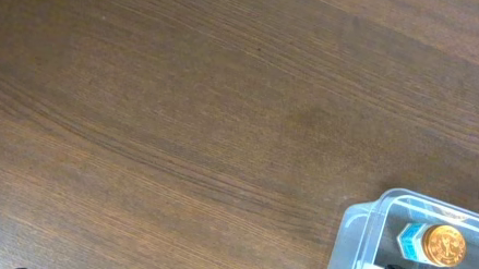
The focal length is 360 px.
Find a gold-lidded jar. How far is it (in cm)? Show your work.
Pixel: (443, 241)
Edge pixels: (422, 245), (465, 245)
Size in the image = 465 - 422 = 43 px
Actual size ≈ 4.2 cm
Distance = focal length · actual size / size in the image = 360 · 4.2 / 43 = 35.2 cm
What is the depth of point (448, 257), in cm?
33.9
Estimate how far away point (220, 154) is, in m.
0.401
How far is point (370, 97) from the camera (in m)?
0.418
